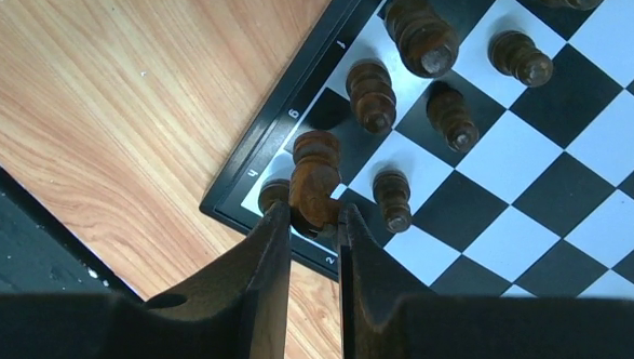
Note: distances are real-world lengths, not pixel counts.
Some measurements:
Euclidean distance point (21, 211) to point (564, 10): 9.7in
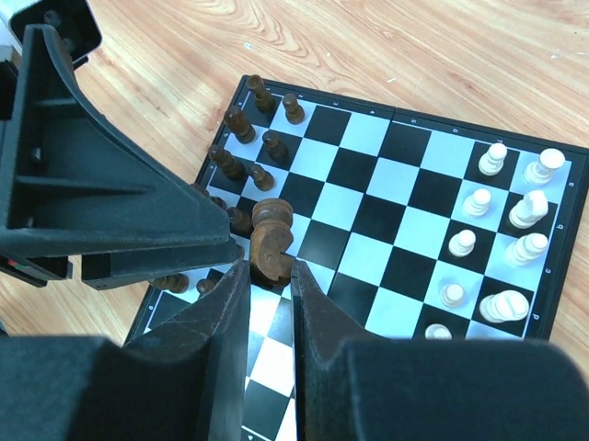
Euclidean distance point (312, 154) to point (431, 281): 5.2in
